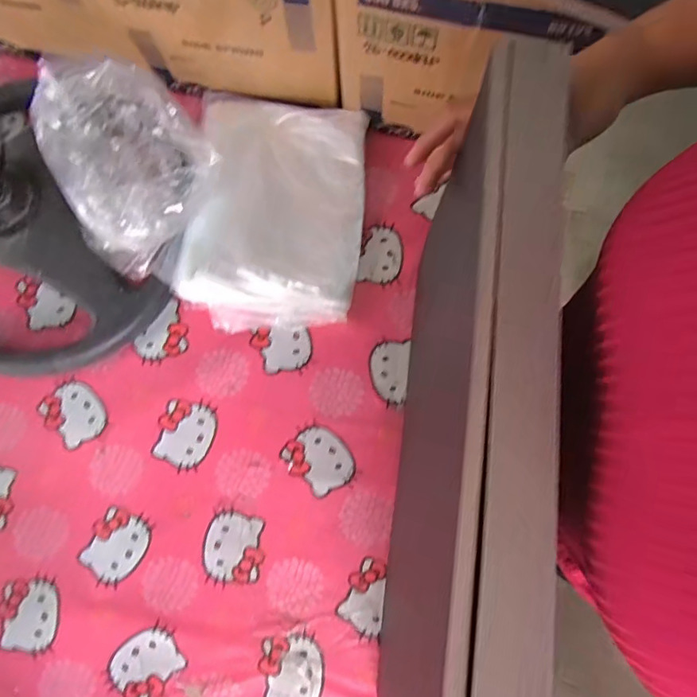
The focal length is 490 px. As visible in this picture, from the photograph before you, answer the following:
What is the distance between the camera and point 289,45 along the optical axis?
0.56 metres

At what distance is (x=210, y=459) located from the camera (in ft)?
1.99

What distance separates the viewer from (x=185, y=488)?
60.2 cm

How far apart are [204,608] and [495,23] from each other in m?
0.70

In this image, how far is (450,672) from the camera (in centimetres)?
22.4

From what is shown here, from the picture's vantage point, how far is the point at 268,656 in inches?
22.32

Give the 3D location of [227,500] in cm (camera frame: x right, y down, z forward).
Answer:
(-14.8, 18.7, 59.9)

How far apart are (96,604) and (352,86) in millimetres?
697

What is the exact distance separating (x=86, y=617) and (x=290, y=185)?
1.918 feet

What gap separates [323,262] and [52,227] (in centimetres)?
32.2

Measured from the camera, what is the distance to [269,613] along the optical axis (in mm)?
576

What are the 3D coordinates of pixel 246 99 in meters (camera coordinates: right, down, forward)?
(-0.138, -0.336, 0.659)

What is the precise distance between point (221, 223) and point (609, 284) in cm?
48.6

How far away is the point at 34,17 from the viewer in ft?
2.01

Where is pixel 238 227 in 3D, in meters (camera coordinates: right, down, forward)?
(-0.143, -0.157, 0.634)

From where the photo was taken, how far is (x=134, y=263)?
61.7 cm

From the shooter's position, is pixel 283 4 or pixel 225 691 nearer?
pixel 283 4

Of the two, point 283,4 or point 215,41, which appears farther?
point 215,41

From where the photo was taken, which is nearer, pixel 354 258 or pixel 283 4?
pixel 283 4

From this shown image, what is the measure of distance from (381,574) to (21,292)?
0.59 meters

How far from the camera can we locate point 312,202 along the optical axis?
0.64m
